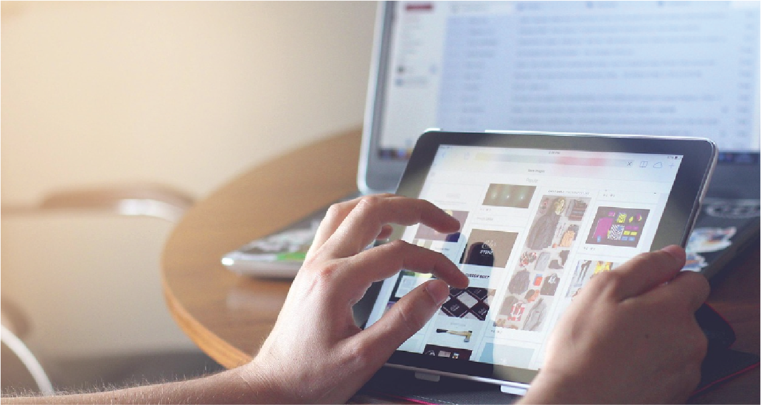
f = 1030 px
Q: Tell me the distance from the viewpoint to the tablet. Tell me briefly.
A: 0.752 meters, roughly.
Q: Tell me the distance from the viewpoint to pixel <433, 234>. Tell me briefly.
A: 0.795 meters, roughly.
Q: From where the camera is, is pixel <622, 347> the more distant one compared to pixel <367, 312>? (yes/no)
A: No
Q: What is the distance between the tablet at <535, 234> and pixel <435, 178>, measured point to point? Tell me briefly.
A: They're about 0.109 meters apart.
